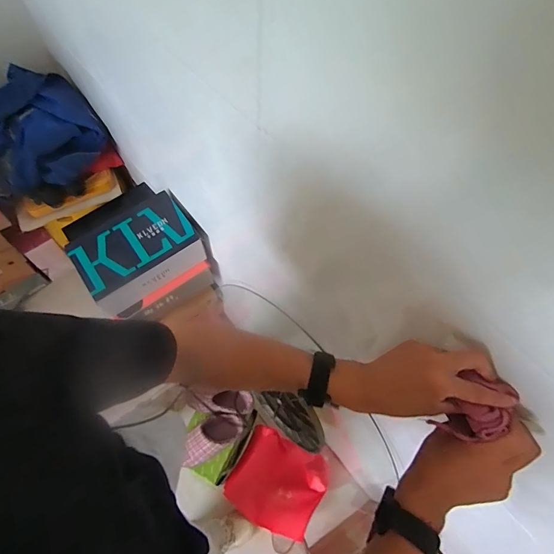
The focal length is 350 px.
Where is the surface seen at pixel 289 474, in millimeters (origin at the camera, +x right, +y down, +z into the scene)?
(41, 729, 1332)

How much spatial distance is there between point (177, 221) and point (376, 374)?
31.74 inches

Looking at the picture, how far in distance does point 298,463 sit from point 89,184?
1.328 meters

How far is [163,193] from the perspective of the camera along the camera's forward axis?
3.428 ft

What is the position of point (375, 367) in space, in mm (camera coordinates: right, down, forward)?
(105, 97, 392)

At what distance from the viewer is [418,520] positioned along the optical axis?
0.381m

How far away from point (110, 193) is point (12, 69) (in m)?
0.566

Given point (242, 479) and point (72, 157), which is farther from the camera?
point (242, 479)

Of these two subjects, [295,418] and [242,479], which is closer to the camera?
[295,418]

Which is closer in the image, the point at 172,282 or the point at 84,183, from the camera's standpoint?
the point at 172,282

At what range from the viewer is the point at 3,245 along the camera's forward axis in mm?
1399

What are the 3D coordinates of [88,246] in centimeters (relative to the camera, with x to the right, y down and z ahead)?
(-52.8, -8.5, 94.8)

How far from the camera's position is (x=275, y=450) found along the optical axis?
1.389m

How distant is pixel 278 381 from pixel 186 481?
4.008 ft

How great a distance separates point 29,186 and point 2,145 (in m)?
0.169

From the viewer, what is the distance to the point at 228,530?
1.204 meters

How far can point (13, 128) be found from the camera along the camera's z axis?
3.877 feet

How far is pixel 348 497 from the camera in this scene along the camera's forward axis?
1.334 metres

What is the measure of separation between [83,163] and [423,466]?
137.6 cm

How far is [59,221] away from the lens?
4.487 ft

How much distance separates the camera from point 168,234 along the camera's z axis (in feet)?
3.257
